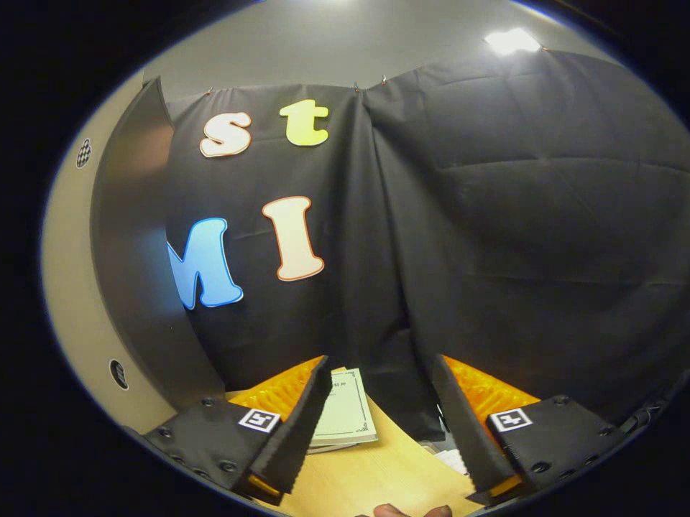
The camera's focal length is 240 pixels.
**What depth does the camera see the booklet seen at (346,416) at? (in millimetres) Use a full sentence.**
In camera coordinates, the booklet seen at (346,416) has a depth of 385 mm.

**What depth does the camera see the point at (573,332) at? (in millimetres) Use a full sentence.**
In camera coordinates, the point at (573,332) has a depth of 338 mm.

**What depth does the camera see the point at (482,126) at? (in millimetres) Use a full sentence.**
In camera coordinates, the point at (482,126) has a depth of 458 mm.

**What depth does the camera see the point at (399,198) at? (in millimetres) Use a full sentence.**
In camera coordinates, the point at (399,198) has a depth of 741 mm.

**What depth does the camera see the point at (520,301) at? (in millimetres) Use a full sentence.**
In camera coordinates, the point at (520,301) has a depth of 470 mm.

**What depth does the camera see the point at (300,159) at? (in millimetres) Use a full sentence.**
In camera coordinates, the point at (300,159) has a depth of 704 mm.

